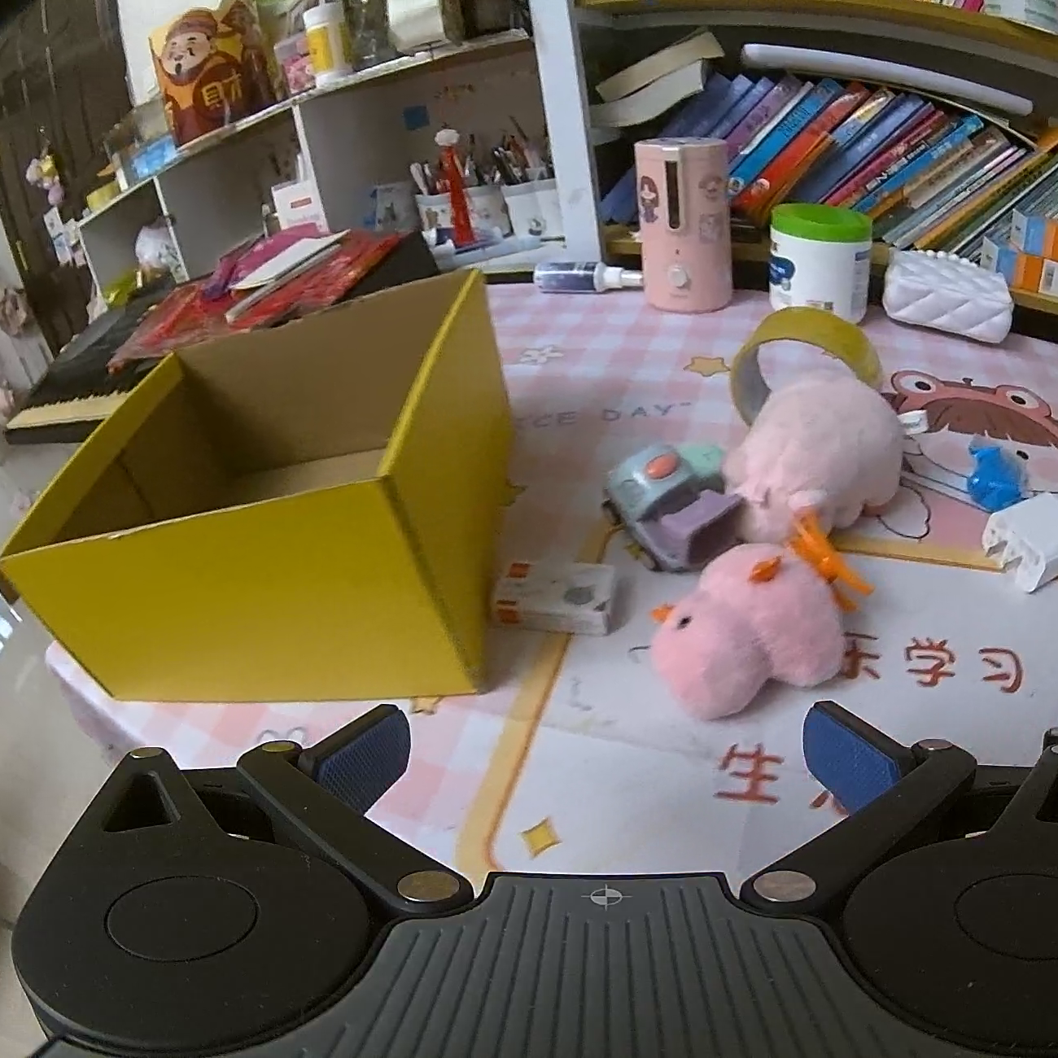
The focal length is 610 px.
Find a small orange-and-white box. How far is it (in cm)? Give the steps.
Position in the image: (554, 598)
Edge pixels: (493, 596), (619, 599)
Size in the image = sqrt((619 - 493)^2 + (599 - 596)^2) = 126 px
Real size ≈ 5.8 cm
Distance from the camera = focal length * real size / size in the image = 610 * 5.8 / 126 = 28.1 cm
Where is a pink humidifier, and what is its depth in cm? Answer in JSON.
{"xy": [684, 223], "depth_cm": 46.5}
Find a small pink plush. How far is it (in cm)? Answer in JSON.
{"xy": [745, 627], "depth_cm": 22.0}
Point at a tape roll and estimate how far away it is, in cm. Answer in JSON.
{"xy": [802, 349], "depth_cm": 32.6}
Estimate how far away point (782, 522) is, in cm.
26.5
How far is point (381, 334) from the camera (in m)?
0.349
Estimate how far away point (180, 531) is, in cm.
18.0
